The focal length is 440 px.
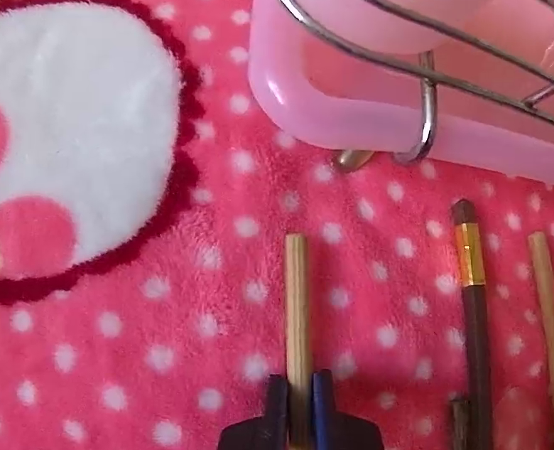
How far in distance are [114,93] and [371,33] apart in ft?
0.274

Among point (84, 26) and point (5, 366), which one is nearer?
point (5, 366)

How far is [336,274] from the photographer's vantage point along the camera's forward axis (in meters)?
0.136

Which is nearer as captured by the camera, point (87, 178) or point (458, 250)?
point (87, 178)

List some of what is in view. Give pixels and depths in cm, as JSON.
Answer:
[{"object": "fleecy pink blanket", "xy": [128, 246], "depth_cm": 12.5}, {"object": "dark gold-banded chopstick", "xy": [476, 331], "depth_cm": 13.7}, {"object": "pink plastic tray", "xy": [476, 139], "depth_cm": 12.4}, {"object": "pale wooden chopstick", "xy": [298, 303], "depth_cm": 12.5}]

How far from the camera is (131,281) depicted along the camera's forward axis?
0.401 feet

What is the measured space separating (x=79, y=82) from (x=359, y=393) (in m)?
0.138

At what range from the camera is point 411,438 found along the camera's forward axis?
12.9 cm

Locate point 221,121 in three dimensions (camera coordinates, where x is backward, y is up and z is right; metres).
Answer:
(-0.139, 0.034, -0.018)

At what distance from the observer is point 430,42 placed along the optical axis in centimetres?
11.0

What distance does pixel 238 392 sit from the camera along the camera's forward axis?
0.395 ft

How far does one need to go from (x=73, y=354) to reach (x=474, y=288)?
0.434ft

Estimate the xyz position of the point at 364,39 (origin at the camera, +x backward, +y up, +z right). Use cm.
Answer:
(-10.8, 5.0, 2.2)

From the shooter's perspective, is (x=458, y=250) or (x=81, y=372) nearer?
(x=81, y=372)

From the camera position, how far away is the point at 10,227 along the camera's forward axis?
118 millimetres

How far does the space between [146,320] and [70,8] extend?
0.119m

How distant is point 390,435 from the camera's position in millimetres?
127

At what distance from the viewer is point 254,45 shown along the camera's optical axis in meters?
0.118
